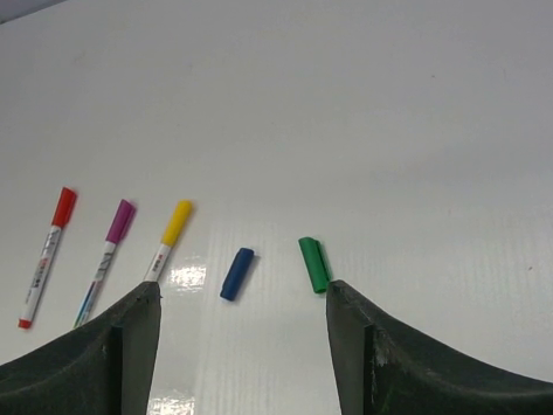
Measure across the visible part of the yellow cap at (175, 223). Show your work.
Physical span ≈ 4.2 cm
Endpoints: (166, 244), (187, 200)
Apparent span = √((187 - 166)² + (244 - 200)²) = 49 px
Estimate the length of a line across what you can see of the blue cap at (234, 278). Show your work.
Physical span ≈ 4.2 cm
Endpoints: (225, 299), (248, 249)
Apparent span = √((248 - 225)² + (299 - 249)²) = 55 px
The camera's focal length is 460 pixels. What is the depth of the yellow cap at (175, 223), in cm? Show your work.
Distance = focal length · physical span / apparent span = 460 · 4.2 / 49 = 39.4 cm
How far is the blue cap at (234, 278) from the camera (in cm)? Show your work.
Distance = focal length · physical span / apparent span = 460 · 4.2 / 55 = 35.1 cm
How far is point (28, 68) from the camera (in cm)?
58.7
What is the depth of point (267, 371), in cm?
32.0
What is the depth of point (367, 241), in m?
0.325
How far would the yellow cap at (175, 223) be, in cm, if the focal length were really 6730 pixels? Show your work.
Distance = focal length · physical span / apparent span = 6730 · 4.2 / 49 = 576.9 cm
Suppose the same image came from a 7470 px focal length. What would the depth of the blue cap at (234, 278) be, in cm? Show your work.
Distance = focal length · physical span / apparent span = 7470 · 4.2 / 55 = 570.4 cm
